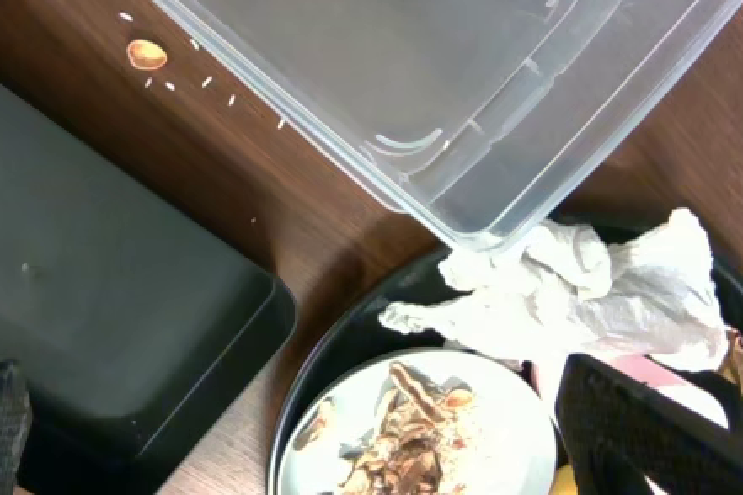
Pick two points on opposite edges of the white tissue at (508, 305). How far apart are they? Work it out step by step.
Real size ≈ 21.1 cm
Opposite edges: (379, 317), (713, 288)
Apparent size = √((713 - 379)² + (317 - 288)²) = 335 px
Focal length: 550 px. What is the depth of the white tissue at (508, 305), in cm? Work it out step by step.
Depth = focal length × real size / apparent size = 550 × 21.1 / 335 = 34.6 cm
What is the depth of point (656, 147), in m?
0.342
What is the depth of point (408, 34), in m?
0.307
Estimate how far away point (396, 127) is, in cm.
31.8
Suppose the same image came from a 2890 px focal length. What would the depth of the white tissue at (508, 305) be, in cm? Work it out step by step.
Depth = focal length × real size / apparent size = 2890 × 21.1 / 335 = 182.0 cm
